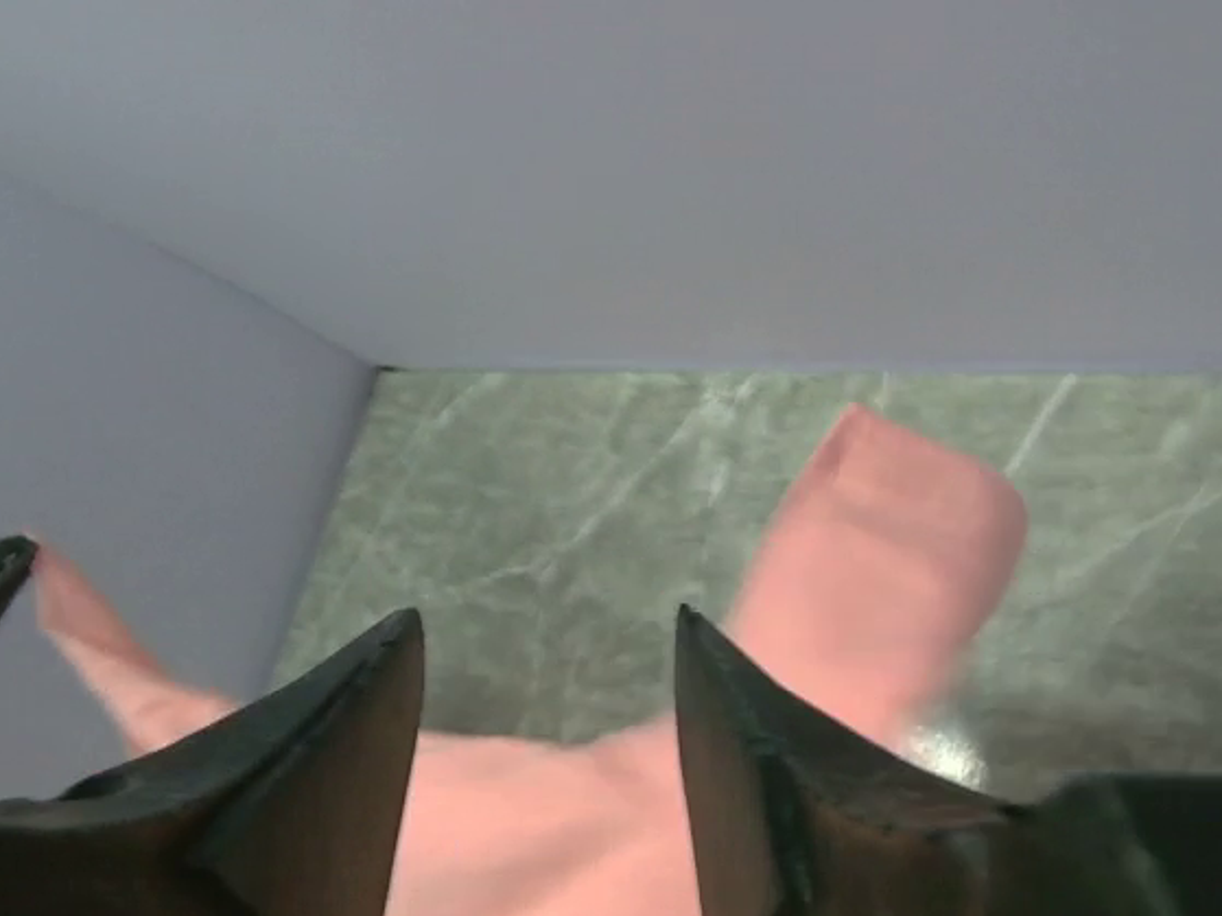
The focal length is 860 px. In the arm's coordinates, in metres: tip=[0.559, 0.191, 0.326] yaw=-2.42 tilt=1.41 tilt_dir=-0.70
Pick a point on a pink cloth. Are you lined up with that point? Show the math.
Pink cloth: pixel (901, 573)
Where the gripper would land if lowered vertically: (1061, 821)
Offset right in the image ≈ -0.046 m
Offset up in the image ≈ 0.122 m
Image right, in the arm's axes = (cos(yaw), sin(yaw)) = (cos(-2.42), sin(-2.42)) = (-0.751, -0.661)
Image up, in the arm's axes = (-sin(yaw), cos(yaw)) = (0.661, -0.751)
Move = offset right × image right + offset up × image up = -0.046 × (-0.751, -0.661) + 0.122 × (0.661, -0.751) = (0.115, -0.061) m
Goal = tip + move = (0.559, 0.191) + (0.115, -0.061) = (0.674, 0.130) m
Length of the move = √(0.115² + (-0.061)²) = 0.130 m
Lined up (within 0.02 m)? 0.130 ≥ 0.02, so no
